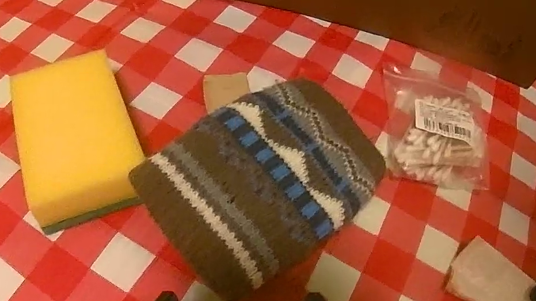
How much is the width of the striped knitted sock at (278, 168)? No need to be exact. 9 cm.
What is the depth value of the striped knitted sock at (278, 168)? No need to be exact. 22 cm.
